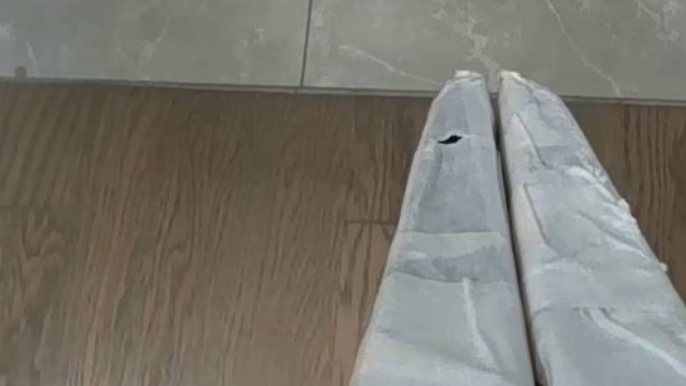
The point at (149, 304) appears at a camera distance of 76.4 cm.
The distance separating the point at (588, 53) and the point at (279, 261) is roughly 36.1 cm.
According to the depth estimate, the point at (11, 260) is 78.9 cm from the camera.
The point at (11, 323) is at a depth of 77.3 cm.
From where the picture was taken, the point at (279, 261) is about 76.3 cm away.
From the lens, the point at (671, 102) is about 76.8 cm away.
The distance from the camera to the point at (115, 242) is 78.4 cm.
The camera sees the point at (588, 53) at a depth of 78.9 cm.
